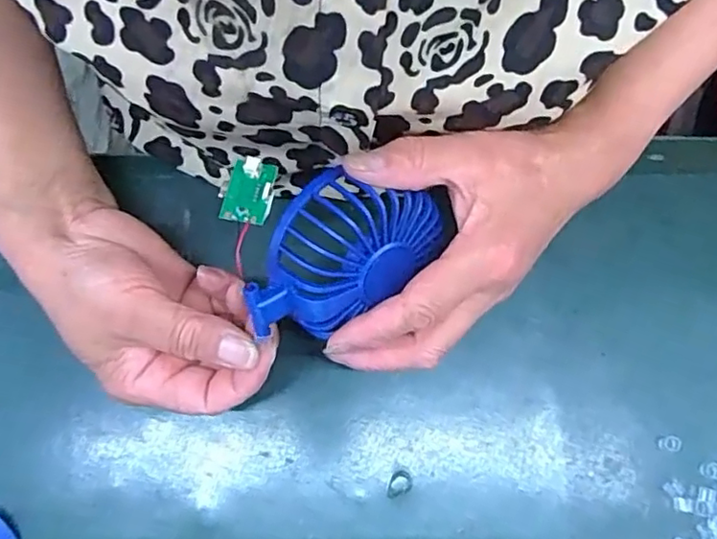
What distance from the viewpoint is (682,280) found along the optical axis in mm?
366

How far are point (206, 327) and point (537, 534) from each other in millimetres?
207

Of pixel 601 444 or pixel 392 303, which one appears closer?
pixel 392 303

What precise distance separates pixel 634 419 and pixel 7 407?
0.353 metres

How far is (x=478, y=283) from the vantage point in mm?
264

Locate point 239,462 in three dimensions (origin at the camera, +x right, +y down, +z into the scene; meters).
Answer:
(-0.065, 0.106, 0.328)

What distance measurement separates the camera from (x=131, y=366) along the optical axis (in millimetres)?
281

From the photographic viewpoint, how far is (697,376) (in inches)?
13.85

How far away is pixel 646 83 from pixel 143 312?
26.8 cm

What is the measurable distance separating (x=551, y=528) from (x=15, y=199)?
32.3 cm

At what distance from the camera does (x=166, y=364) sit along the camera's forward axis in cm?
28.6

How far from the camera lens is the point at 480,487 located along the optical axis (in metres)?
0.327

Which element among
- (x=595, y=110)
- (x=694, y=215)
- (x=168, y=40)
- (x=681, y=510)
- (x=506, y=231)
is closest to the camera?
(x=168, y=40)

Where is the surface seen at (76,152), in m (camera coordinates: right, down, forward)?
(-0.150, -0.062, 0.316)

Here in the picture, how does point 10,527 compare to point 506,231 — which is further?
point 10,527

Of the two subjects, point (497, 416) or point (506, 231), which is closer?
point (506, 231)

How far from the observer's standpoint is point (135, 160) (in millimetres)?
366

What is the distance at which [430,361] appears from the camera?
0.283 meters

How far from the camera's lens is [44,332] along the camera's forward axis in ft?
1.133

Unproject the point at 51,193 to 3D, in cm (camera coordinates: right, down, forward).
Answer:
(-15.2, -3.8, 29.4)

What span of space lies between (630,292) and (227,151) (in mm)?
249

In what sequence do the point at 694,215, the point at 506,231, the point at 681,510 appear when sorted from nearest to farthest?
the point at 506,231, the point at 681,510, the point at 694,215

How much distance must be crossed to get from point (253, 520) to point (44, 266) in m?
0.169
